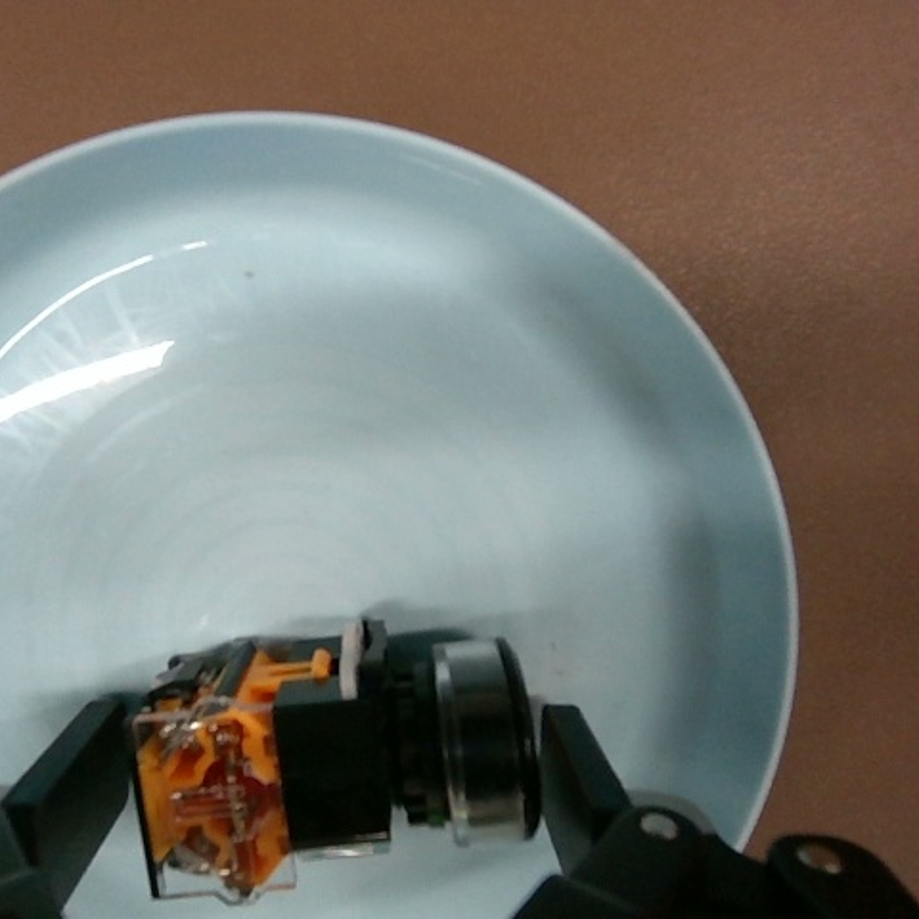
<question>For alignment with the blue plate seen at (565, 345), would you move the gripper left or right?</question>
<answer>right</answer>
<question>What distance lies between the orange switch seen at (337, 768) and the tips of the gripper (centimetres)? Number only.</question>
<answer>4.6</answer>
